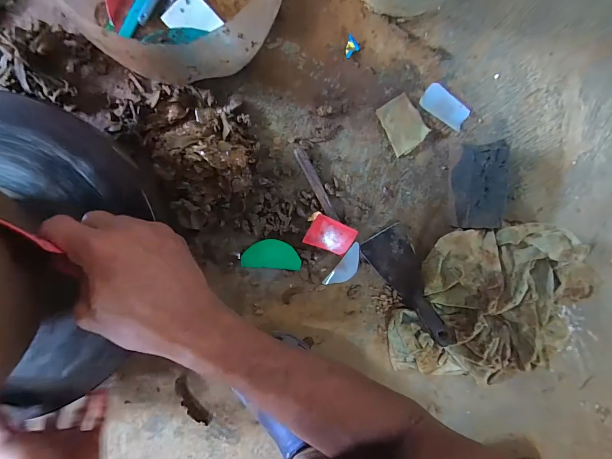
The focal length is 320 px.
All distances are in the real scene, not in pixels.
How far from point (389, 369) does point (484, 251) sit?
228 millimetres

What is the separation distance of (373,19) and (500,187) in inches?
11.72

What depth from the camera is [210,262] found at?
0.440m

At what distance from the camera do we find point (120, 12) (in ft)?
1.294

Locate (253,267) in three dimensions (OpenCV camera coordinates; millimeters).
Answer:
(-74, 53, 450)

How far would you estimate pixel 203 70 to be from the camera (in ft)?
1.137

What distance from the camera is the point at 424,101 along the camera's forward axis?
0.475 metres

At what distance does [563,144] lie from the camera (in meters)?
0.524

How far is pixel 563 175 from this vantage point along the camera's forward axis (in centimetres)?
52.5

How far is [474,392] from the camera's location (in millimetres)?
500

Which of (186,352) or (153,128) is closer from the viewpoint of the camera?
(186,352)

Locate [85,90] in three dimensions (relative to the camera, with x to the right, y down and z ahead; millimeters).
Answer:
(-288, -182, 413)

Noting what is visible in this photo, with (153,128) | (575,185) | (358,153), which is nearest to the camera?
(153,128)

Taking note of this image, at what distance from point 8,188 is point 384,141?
45.3 centimetres

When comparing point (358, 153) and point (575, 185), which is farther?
point (575, 185)

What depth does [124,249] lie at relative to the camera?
0.218 meters

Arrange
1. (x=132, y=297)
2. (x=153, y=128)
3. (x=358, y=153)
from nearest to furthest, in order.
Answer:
(x=132, y=297), (x=153, y=128), (x=358, y=153)

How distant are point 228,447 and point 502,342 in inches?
16.64

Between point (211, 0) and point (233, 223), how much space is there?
28.9 cm

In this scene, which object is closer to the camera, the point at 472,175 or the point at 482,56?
the point at 472,175

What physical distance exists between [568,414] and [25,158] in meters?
0.854

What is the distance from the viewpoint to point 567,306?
0.522 metres

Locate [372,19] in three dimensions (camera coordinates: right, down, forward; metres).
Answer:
(0.095, -0.302, 0.455)
